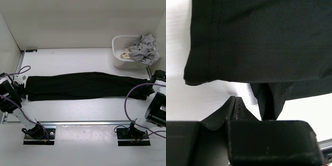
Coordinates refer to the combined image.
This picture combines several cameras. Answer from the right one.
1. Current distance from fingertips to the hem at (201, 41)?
~7.5 cm.
